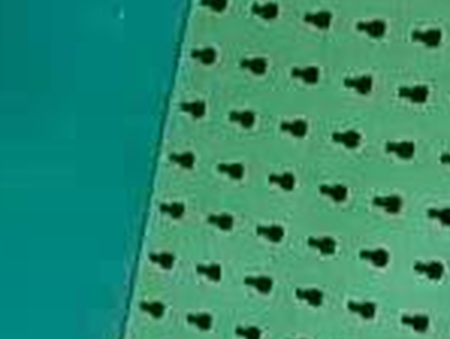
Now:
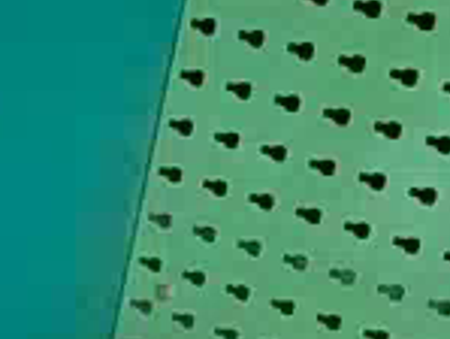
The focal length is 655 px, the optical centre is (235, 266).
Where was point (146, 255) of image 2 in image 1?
out of view
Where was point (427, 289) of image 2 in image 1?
out of view
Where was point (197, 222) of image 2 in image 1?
out of view
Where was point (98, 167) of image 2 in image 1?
out of view
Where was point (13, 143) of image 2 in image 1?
out of view
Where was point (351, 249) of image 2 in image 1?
out of view
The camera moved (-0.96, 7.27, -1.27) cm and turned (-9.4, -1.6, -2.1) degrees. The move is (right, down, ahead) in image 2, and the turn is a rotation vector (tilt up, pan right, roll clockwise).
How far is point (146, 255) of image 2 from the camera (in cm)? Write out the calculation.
Same point in image 1: out of view, so can't triangulate
Depth by eye ≈ 71.2 cm
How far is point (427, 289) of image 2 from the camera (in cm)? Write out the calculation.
Same point in image 1: out of view, so can't triangulate
Depth by eye ≈ 64.0 cm
